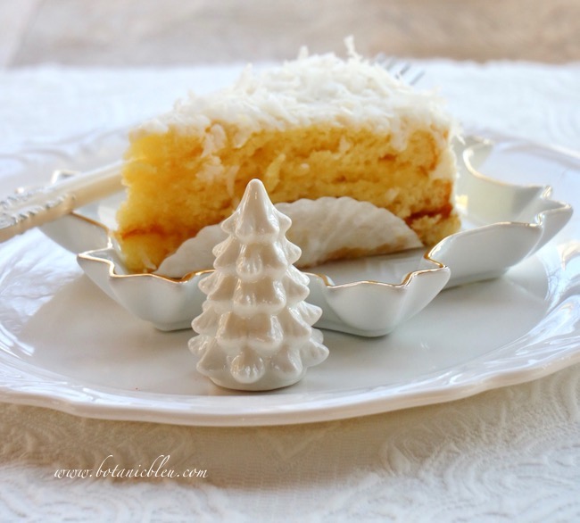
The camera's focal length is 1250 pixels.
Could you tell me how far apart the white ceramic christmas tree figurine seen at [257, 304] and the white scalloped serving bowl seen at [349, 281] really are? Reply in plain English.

About 3.5 in.

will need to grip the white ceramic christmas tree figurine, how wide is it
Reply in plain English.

I'd put it at 1.4 in.

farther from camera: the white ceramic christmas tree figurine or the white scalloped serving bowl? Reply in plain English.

The white scalloped serving bowl is further.

